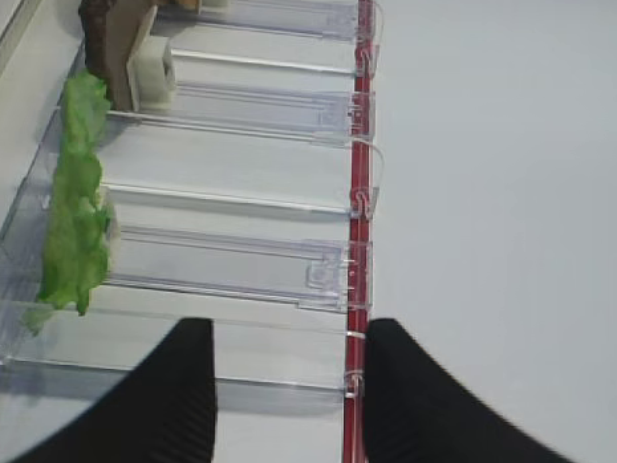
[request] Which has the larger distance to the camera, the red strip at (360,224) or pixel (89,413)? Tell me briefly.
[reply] The red strip at (360,224) lies farther out.
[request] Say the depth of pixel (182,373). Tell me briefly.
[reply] Its depth is about 94mm.
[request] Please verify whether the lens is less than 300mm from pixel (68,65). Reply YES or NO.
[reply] NO
